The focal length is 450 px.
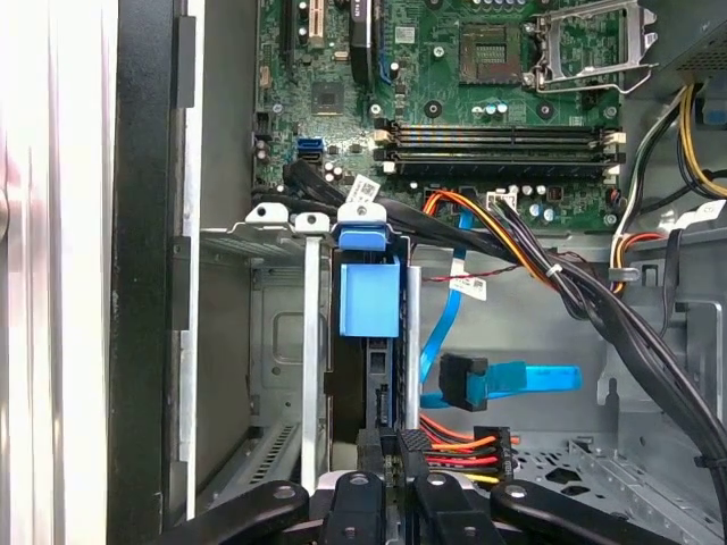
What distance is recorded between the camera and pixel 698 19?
0.794 feet

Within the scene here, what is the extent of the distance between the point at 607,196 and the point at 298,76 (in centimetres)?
22.4

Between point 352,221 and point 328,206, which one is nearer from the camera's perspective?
point 352,221

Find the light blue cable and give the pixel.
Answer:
(511, 378)

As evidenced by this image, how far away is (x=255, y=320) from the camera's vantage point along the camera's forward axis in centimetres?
31.9

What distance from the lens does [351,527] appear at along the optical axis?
0.092m

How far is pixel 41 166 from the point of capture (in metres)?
0.330

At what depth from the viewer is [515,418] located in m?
0.317

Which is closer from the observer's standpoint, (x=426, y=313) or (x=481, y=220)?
(x=481, y=220)

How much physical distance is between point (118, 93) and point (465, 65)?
0.764ft

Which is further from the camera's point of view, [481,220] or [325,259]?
[481,220]

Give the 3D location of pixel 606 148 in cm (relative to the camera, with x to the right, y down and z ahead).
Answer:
(15.8, -8.3, 28.8)

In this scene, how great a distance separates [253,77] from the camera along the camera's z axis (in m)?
0.307

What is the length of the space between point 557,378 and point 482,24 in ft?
0.798

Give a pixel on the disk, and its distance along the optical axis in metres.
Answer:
(369,300), 0.162 metres

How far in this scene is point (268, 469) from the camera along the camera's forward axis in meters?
0.223

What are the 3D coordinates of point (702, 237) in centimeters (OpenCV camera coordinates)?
(16.7, -1.9, 21.8)

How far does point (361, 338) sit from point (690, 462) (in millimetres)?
207

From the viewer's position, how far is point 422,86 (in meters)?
0.306
